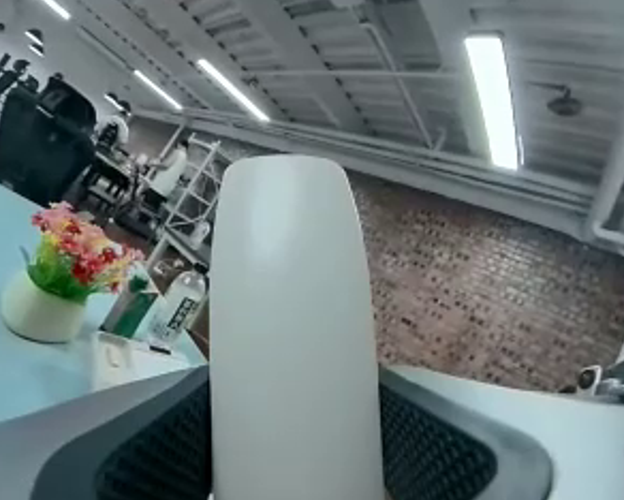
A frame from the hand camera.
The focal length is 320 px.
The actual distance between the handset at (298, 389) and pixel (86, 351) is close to 1.6 feet.
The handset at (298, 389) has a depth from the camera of 0.3 feet.
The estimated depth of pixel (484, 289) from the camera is 9.5 feet.
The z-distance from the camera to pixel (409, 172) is 11.3 feet.
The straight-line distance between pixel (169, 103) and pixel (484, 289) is 18.0 feet.
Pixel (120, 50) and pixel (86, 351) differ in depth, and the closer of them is pixel (86, 351).
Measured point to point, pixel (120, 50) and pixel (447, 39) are 16.5 feet apart.
